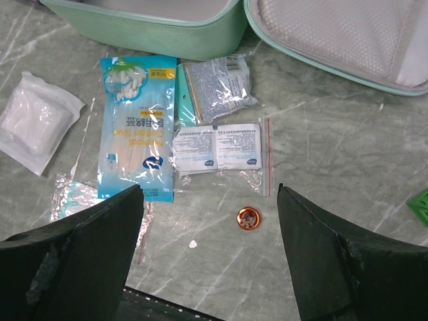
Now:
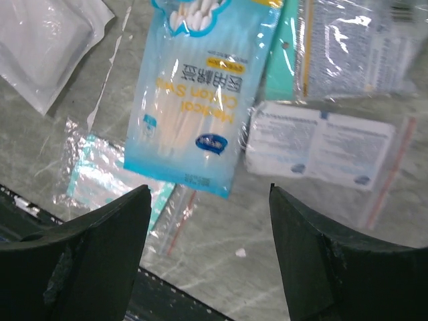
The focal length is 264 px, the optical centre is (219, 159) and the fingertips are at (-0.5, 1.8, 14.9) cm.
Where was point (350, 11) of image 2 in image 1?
[207, 71]
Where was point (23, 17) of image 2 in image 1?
[29, 115]
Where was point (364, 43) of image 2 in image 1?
[219, 83]
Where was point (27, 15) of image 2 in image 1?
[32, 113]
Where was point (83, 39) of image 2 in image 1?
[67, 121]
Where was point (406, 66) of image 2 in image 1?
[245, 89]
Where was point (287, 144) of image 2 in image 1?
[197, 149]
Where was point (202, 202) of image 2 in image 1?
[156, 210]
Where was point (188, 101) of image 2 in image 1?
[133, 139]
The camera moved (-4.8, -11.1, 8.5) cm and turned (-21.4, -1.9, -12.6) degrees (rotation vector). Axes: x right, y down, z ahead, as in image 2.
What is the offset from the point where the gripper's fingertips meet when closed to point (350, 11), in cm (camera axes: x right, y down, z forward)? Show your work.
Same point in image 1: (207, 71)
Lens distortion: small
Without the rotation = (207, 71) rotated by (21.4, 1.9, 12.6) degrees = (251, -60)
Parallax in x = 251 − 350 = -99 px
Pixels from centre = 251 − 219 = 32 px
Depth = (focal length × move right − pixels from centre × move ahead) ÷ parallax = (264 × (-4.8) − 32 × 8.5) ÷ (-99) = (-1267.2 − 272) ÷ (-99) = -1539.2 ÷ (-99) = 15.5 cm
Right of the camera = (x − centre x) × depth ÷ focal length = (350 − 219) × 15.5 ÷ 264 = 7.7 cm
Down from the camera = (y − centre y) × depth ÷ focal length = (11 − 159) × 15.5 ÷ 264 = -8.7 cm
From the fingertips = (right, down, depth) − fingertips = (7.7, -8.7, 15.5) − (-0.5, 1.8, 14.9) = (8.2, -10.5, 0.6) cm
Between the fingers? no
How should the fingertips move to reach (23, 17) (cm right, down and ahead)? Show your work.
Same point in image 1: (29, 115)
Lens distortion: small
Without the rotation = (29, 115) rotated by (21.4, 1.9, 12.6) degrees = (37, -45)
Parallax in y = -45 − 17 = -62 px
Pixels from centre = -45 − 159 = -204 px
Depth = (focal length × move down − pixels from centre × move ahead) ÷ parallax = (264 × (-11.1) − (-204) × 8.5) ÷ (-62) = (-2930.4 − (-1734)) ÷ (-62) = -1196.4 ÷ (-62) = 19.3 cm
Right of the camera ≈ -14.5 cm
Down from the camera ≈ -10.5 cm
From the fingertips = (right, down, depth) − fingertips = (-14.5, -10.5, 19.3) − (-0.5, 1.8, 14.9) = (-14.0, -12.3, 4.4) cm
Between the fingers? no
